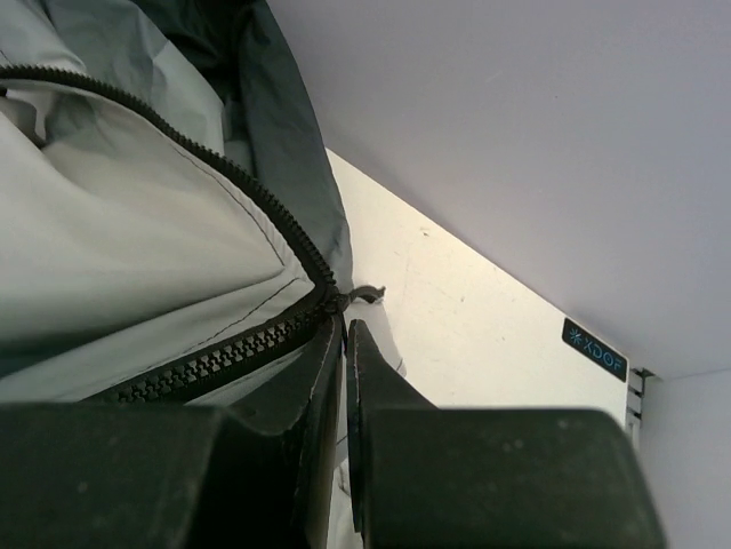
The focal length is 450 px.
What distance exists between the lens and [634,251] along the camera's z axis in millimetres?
433

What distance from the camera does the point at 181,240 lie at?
20.3cm

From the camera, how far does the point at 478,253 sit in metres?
0.514

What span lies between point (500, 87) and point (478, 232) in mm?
174

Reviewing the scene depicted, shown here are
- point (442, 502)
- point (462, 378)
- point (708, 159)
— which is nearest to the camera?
point (442, 502)

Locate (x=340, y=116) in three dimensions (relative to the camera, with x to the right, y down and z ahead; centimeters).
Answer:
(-2.5, -16.3, 44.1)

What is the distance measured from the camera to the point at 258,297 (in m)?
0.200

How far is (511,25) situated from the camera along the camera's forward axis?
31.6 centimetres

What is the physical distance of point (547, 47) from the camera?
0.318m

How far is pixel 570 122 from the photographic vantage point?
356 millimetres

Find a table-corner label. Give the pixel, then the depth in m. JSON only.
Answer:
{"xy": [594, 349], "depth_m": 0.549}

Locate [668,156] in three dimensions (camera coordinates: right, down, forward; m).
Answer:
(0.237, -0.098, 0.347)

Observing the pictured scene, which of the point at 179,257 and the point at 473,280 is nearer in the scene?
the point at 179,257

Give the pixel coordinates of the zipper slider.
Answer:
[338, 294]

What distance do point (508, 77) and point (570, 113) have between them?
0.057 m

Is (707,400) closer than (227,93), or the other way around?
(227,93)

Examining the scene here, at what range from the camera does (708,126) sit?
318 mm

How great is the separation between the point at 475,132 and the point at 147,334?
32.2 cm

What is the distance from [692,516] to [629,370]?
17.1cm
